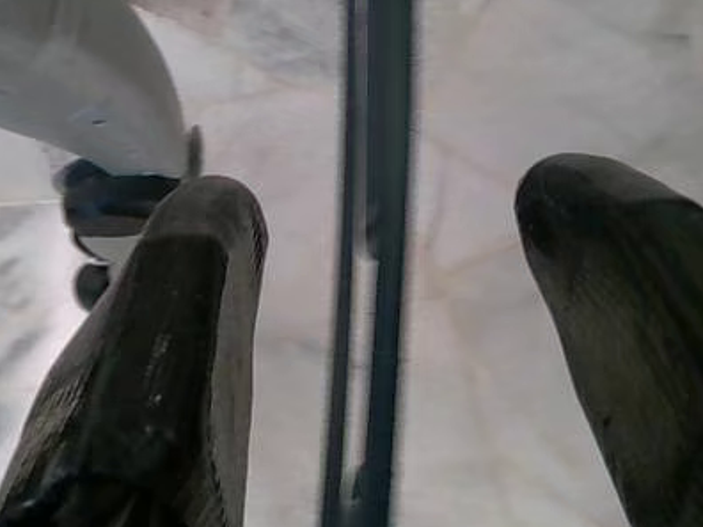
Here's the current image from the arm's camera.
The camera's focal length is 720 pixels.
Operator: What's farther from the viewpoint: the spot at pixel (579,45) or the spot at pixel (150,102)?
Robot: The spot at pixel (579,45)
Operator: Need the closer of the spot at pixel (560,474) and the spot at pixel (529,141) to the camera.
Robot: The spot at pixel (560,474)
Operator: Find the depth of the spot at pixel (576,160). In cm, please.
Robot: Approx. 10.0cm
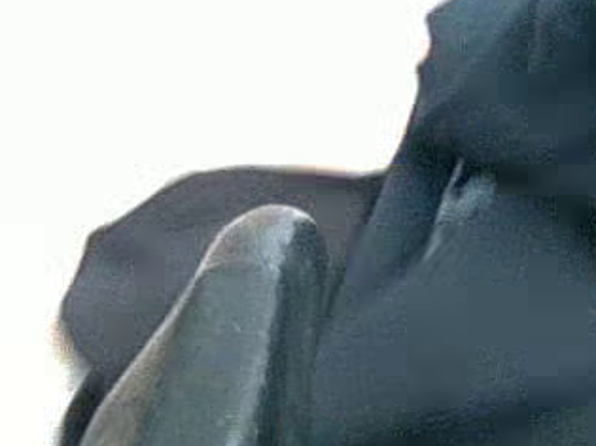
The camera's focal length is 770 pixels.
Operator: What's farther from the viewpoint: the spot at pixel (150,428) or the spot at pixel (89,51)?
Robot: The spot at pixel (89,51)
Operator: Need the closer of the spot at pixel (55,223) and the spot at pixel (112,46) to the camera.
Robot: The spot at pixel (55,223)
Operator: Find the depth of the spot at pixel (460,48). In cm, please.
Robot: Approx. 27.1cm
